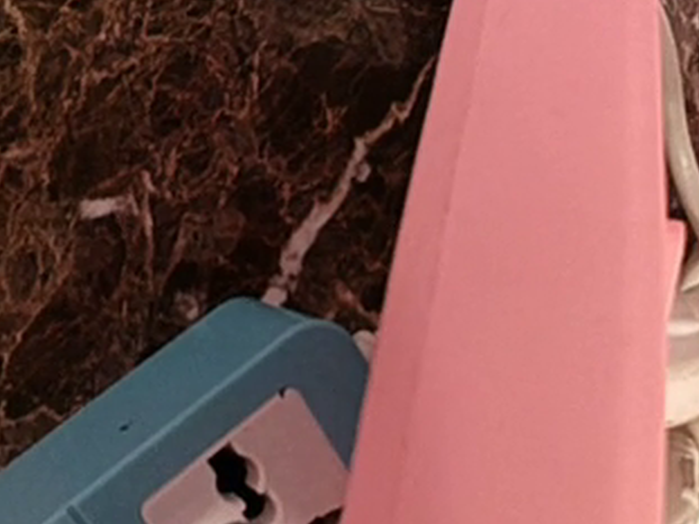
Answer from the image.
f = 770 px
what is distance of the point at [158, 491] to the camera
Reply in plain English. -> About 11.6cm.
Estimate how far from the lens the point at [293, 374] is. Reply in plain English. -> Roughly 12.6cm from the viewpoint.
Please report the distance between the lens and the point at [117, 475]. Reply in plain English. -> Estimated at 11.3cm.
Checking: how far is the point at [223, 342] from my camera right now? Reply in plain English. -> Maybe 13.0cm.
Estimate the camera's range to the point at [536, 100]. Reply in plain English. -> I'd say 8.9cm.
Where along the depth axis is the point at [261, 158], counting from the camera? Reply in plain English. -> About 15.6cm.
